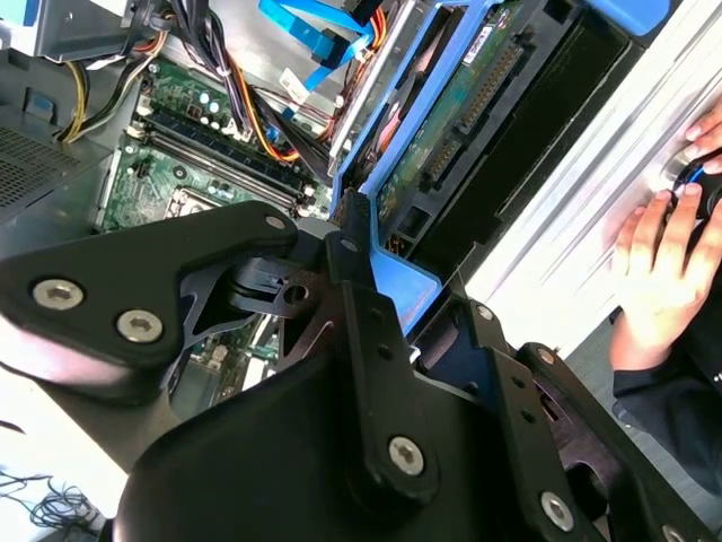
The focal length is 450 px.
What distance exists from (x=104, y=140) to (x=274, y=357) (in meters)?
0.270

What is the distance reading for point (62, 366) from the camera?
61mm

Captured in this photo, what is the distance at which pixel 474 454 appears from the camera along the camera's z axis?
0.079 meters

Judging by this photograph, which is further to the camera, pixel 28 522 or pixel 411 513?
pixel 28 522

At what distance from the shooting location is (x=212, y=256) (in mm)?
88

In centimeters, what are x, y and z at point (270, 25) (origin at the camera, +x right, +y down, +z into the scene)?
(-7.0, -18.9, 34.7)

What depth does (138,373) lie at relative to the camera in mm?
63

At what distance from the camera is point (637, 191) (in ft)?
1.399

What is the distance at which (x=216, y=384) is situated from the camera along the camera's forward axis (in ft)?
1.427

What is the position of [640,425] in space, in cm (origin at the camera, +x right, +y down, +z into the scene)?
(40.3, 22.6, 63.5)

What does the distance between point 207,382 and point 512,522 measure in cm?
41.2

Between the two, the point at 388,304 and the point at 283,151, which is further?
the point at 283,151

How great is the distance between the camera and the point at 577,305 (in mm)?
492

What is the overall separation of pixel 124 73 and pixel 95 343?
355mm

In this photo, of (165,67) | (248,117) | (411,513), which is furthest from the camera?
(165,67)

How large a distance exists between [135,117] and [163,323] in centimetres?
33.6

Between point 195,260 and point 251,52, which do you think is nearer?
point 195,260

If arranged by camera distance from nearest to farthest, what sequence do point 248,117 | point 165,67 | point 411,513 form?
point 411,513 → point 248,117 → point 165,67

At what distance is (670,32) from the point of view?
35.8 cm

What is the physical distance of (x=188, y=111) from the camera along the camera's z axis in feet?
1.163

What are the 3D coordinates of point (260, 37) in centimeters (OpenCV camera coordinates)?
(-7.9, -18.2, 35.2)

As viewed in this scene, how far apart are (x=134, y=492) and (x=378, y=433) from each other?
0.032 m

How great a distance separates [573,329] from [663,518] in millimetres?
470
